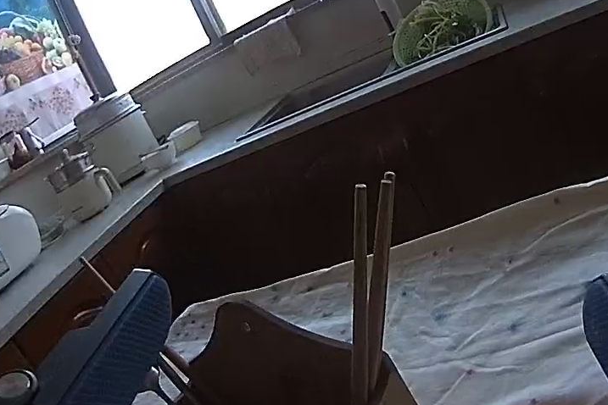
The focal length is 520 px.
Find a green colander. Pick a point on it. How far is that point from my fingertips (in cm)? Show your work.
Where the fingertips would meet: pixel (377, 270), depth ≈ 12.9 cm
Green colander: pixel (454, 17), depth ≈ 141.9 cm
Forward = object depth − fingertip depth = 141.9 − 12.9 = 129.0 cm
Right of the fingertips ≈ 22.3 cm
Down from the fingertips ≈ -33.9 cm
Total distance = √(forward² + right² + down²) = √(129.0² + 22.3² + (-33.9)²) = 135.2 cm
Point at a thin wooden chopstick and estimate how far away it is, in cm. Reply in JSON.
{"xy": [359, 380], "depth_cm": 21.0}
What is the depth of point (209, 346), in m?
0.270
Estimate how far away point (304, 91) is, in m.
1.757
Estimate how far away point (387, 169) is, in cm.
132.5
